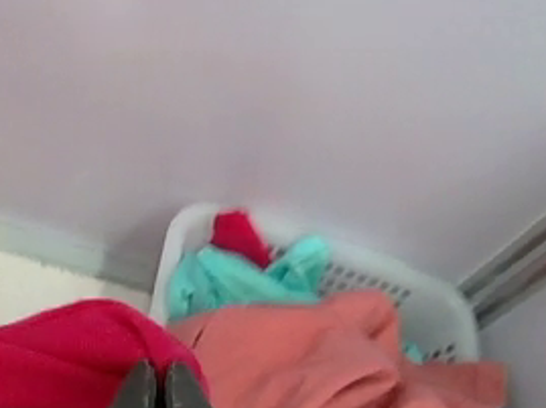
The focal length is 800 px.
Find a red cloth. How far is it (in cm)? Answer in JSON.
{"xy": [236, 234], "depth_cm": 60.6}
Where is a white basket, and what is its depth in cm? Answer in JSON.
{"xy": [439, 321], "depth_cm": 65.5}
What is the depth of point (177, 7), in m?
0.471
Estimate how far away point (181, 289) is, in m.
0.562
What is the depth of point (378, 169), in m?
0.567
